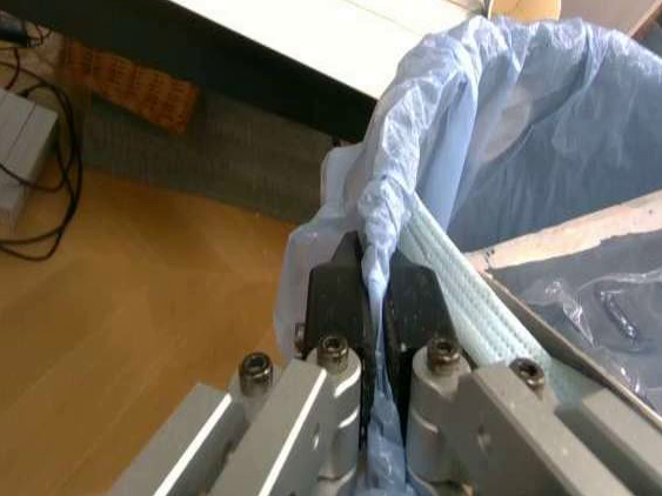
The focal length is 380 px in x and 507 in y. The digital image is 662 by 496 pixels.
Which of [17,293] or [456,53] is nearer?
[456,53]

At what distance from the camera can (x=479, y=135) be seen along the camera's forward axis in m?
0.168

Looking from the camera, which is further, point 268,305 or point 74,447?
point 268,305

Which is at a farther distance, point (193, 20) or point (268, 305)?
point (268, 305)

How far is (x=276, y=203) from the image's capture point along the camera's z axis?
4.001 feet

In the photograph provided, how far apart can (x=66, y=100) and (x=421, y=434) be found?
4.058 feet

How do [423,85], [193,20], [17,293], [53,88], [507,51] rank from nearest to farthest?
[423,85]
[507,51]
[193,20]
[17,293]
[53,88]

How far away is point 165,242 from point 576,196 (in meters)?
0.998

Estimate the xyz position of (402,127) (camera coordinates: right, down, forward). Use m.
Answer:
(0.022, -0.028, 0.118)

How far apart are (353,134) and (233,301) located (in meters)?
0.832

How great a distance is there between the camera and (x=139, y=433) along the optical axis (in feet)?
2.595

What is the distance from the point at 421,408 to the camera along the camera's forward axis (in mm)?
91

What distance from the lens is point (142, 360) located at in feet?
2.818

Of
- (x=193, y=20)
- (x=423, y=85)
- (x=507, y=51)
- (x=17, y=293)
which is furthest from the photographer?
(x=17, y=293)

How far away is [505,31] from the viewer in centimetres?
14.7

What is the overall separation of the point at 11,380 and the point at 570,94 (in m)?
0.938

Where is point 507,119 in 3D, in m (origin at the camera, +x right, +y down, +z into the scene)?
(0.080, -0.043, 0.171)

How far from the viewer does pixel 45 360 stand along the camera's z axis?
764 millimetres

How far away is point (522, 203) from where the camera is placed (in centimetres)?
19.4

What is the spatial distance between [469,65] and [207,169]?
3.404ft

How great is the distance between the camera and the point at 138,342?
2.857 feet

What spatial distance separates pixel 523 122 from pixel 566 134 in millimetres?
22

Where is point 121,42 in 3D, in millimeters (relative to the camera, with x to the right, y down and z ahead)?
(-117, -86, 213)
